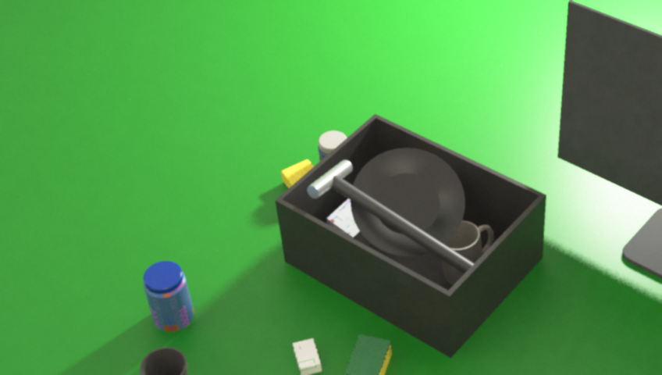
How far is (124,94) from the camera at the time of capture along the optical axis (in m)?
2.77

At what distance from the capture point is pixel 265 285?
2.30 meters

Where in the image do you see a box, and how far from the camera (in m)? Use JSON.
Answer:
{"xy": [307, 357], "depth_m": 2.141}

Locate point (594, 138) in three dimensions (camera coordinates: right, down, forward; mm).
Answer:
(498, -92, 2256)

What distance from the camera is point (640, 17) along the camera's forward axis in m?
2.81

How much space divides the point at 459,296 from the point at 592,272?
1.119 ft

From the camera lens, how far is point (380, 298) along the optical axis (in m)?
2.18

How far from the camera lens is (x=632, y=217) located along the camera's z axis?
2.35m

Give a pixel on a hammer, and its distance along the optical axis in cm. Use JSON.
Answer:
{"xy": [385, 214], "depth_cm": 218.5}

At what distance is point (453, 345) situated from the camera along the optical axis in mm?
2127

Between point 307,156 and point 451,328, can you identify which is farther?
point 307,156

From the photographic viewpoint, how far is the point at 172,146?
8.593 ft

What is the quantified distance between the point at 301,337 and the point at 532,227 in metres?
0.47

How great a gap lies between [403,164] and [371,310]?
0.28m

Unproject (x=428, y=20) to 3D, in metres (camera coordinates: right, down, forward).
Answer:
(0.236, -0.401, 2.873)

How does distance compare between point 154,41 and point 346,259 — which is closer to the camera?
point 346,259

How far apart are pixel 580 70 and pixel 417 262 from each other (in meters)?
0.48

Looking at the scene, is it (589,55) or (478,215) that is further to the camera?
(478,215)

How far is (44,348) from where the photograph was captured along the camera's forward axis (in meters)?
2.23
